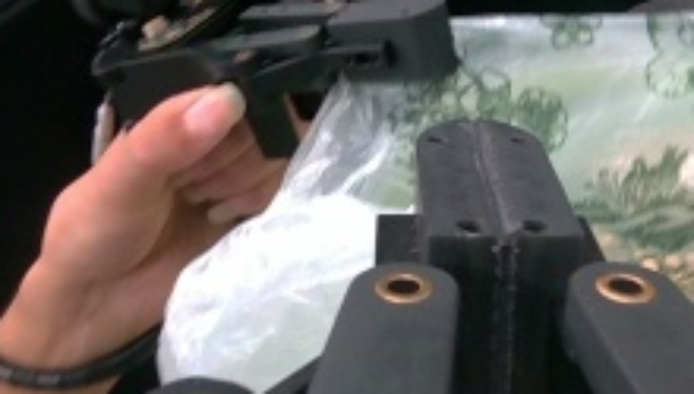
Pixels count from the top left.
(1) Quick one: the point at (x=165, y=105) nearer the lens than the point at (x=515, y=351)? (yes/no)
Solution: No.
(2) How far back from the lens is the point at (x=285, y=36) (mm)?
Solution: Around 258 millimetres.
(3) depth of the point at (x=181, y=42)
Answer in mm.
Solution: Around 272 millimetres.
(4) What's the z-distance of the point at (x=462, y=193) from the camera (mm)?
Solution: Around 94 millimetres.
(5) Find which of the point at (x=171, y=162) and the point at (x=64, y=275) lies farther from the camera.
Solution: The point at (x=64, y=275).
(6) Kindly provide the distance between the point at (x=165, y=105) and the point at (x=181, y=42). Answer in mm.
Solution: Around 28 millimetres.
